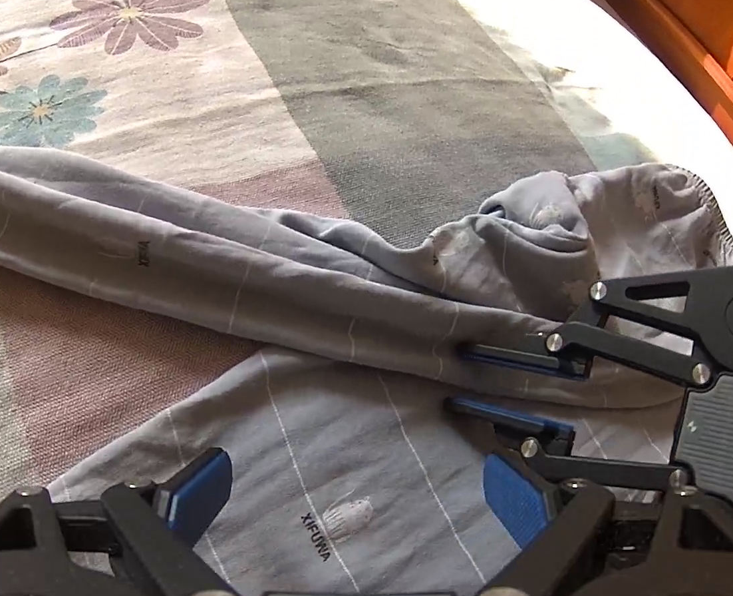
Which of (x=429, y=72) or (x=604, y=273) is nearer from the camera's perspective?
(x=604, y=273)

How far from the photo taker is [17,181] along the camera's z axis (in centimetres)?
16.4

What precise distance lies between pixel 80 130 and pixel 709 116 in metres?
0.841

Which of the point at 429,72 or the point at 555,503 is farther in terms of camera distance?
the point at 429,72

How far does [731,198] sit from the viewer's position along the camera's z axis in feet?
1.597

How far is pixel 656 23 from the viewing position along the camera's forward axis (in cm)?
65.4

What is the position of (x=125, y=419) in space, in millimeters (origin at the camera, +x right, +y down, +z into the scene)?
(-89, 43, 163)

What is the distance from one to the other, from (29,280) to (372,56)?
263 millimetres

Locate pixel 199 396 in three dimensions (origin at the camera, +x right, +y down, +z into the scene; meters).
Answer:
(-0.061, 0.035, 0.171)

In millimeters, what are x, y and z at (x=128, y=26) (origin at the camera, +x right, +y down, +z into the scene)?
(-151, -178, 257)

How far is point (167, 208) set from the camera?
19.2 centimetres

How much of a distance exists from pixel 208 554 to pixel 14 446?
0.272ft

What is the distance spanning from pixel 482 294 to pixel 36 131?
23.8 centimetres

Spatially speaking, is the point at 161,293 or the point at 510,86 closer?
the point at 161,293

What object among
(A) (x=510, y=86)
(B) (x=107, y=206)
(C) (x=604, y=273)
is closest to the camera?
(B) (x=107, y=206)

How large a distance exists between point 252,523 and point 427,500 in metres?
0.071

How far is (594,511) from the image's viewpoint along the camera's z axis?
83 mm

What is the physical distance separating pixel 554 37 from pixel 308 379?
1.644 ft

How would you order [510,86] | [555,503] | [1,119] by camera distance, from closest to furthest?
[555,503] → [1,119] → [510,86]

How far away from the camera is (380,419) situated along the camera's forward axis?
0.635 ft

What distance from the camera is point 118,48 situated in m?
0.246

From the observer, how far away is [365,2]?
1.167 feet

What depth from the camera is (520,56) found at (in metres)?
0.414
